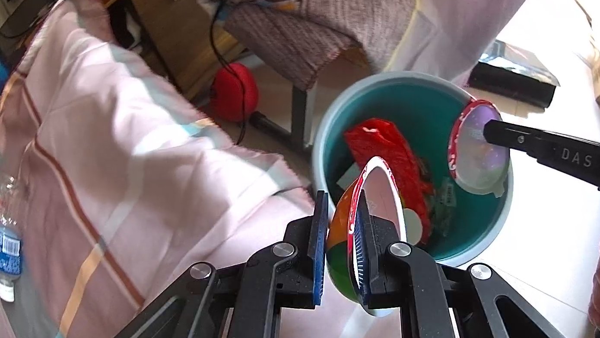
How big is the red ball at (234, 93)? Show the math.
True size ≈ 16.3 cm
Edge pixels: (225, 121), (244, 65)
Apparent size = sqrt((244 - 225)^2 + (121 - 65)^2) = 59 px
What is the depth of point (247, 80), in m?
0.69
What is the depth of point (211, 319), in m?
0.05
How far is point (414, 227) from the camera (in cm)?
32.6
